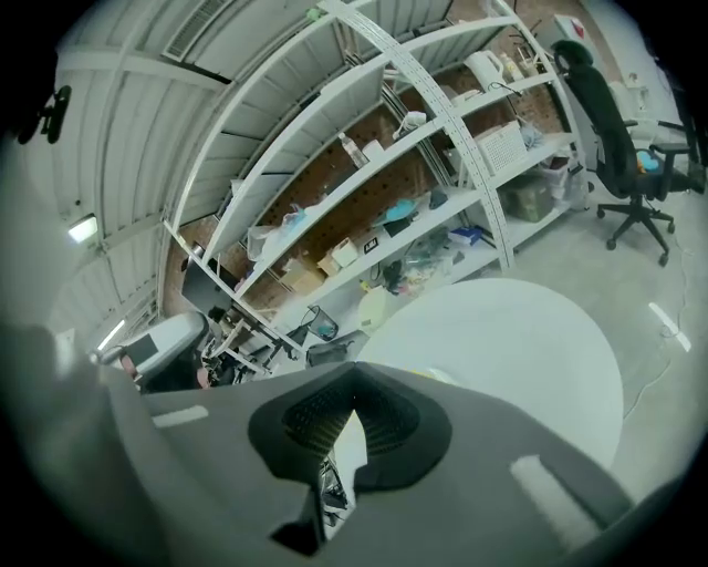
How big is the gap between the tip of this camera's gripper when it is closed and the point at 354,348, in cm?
137.1

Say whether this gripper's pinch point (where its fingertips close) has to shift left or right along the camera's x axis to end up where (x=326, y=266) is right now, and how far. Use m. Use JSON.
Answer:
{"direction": "left", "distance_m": 0.200}

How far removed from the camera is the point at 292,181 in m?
1.33

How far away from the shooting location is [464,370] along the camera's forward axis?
0.751 ft

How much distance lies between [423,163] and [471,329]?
4.669ft

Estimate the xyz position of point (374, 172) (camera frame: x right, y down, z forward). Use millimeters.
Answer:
(89, -545, 747)

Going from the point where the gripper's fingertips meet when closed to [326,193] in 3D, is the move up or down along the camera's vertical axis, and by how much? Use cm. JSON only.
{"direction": "up", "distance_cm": 54.0}

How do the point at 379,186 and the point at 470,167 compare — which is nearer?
the point at 470,167

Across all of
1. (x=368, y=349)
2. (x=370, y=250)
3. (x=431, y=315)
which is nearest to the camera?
(x=431, y=315)

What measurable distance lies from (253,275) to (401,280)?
1.13 m

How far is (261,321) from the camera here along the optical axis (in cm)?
147.0

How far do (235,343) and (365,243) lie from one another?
2961 mm

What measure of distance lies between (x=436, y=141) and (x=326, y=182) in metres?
0.97

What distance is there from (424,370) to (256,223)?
1.83 meters

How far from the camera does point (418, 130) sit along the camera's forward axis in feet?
1.97

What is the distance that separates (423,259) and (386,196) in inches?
24.86

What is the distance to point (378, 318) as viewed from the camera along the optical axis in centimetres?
88.3

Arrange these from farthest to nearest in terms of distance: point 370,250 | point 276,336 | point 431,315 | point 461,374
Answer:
point 276,336
point 370,250
point 431,315
point 461,374

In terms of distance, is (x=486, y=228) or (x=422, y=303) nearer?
(x=422, y=303)

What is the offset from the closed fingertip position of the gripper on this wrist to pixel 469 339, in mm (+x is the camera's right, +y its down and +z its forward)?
(208, 50, 151)

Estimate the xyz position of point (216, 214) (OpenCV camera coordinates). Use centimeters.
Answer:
(-154.0, -74.1, 145.4)

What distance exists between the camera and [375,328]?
2.977 feet

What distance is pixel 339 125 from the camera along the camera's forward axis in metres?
0.95

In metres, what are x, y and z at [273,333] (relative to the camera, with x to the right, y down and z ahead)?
(-1.368, 0.861, 2.547)

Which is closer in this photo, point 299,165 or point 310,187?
point 299,165

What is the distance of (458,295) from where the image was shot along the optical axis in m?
0.34

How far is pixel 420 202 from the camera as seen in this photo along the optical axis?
1.09m
